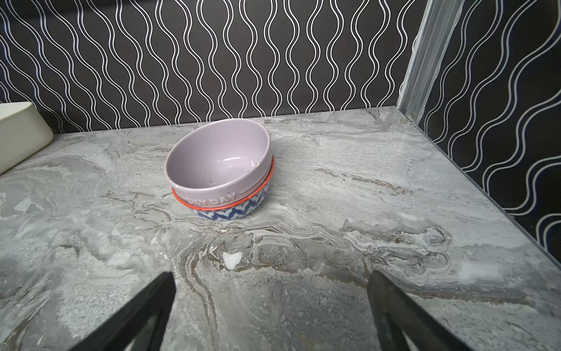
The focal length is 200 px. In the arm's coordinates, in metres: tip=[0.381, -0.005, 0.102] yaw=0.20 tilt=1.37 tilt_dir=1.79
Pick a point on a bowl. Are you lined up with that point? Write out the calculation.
Bowl: at (219, 161)
Going straight down, the gripper lands at: (280, 341)
Gap right in the picture ≈ -0.070 m
Gap up in the picture ≈ 0.170 m
Picture right, in the arm's axes = (cos(yaw), sin(yaw)) = (cos(0.20), sin(0.20)) = (0.980, 0.199)
Picture up, in the arm's axes = (-sin(yaw), cos(yaw)) = (-0.199, 0.980)
Move = gap right * picture right + gap up * picture up = -0.070 * (0.980, 0.199) + 0.170 * (-0.199, 0.980) = (-0.102, 0.153) m
New position = tip + move = (0.381, -0.005) + (-0.102, 0.153) = (0.279, 0.148) m
Length of the move = sqrt((-0.102)^2 + 0.153^2) = 0.184 m
Lined up (within 0.02 m)? 0.184 >= 0.02, so no
